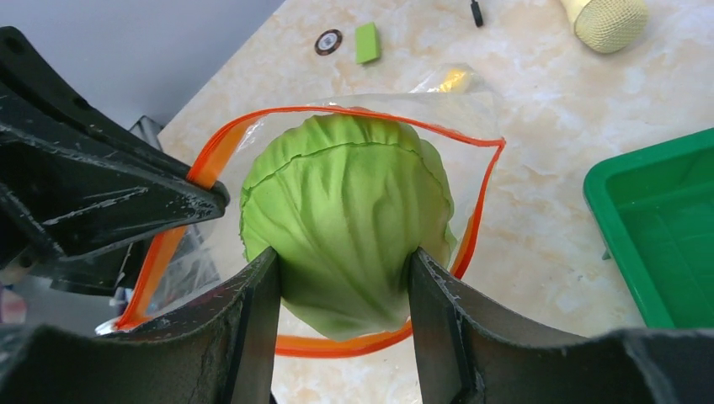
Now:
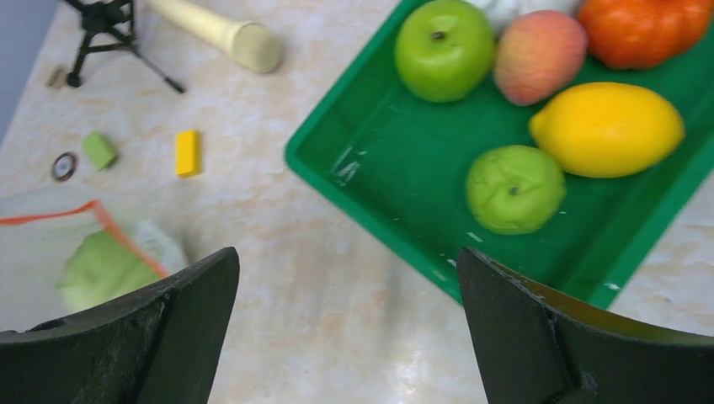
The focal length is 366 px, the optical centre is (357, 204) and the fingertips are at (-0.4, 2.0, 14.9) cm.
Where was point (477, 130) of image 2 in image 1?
out of view
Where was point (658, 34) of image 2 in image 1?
out of view
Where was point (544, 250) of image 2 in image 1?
out of view
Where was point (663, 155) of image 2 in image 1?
out of view
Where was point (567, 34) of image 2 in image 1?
out of view
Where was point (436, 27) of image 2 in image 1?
out of view
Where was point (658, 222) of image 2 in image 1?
out of view
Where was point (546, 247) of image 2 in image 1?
out of view
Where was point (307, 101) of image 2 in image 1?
[629, 112]
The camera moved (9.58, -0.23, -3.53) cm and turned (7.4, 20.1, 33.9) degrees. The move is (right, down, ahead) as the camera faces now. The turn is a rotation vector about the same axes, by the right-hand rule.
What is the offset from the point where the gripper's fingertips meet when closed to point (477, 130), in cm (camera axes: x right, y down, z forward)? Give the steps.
Match in image 1: out of view, so can't triangulate
Estimated depth ≈ 31.7 cm
Right of the camera = (x − centre x) × depth ÷ focal length = (477 − 357) × 31.7 ÷ 366 = 10.4 cm
Down from the camera = (y − centre y) × depth ÷ focal length = (130 − 204) × 31.7 ÷ 366 = -6.4 cm
From the fingertips = (right, down, depth) − fingertips = (10.4, -6.4, 31.7) − (-0.4, 2.0, 14.9) = (10.8, -8.4, 16.8) cm
Between the fingers? no
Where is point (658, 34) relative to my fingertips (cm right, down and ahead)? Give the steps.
Match in image 1: out of view, so can't triangulate
Estimated depth ≈ 24.7 cm
Right of the camera ≈ 20.6 cm
Down from the camera ≈ -11.7 cm
From the fingertips = (right, down, depth) − fingertips = (20.6, -11.7, 24.7) − (-0.4, 2.0, 14.9) = (21.0, -13.7, 9.8) cm
Between the fingers? no
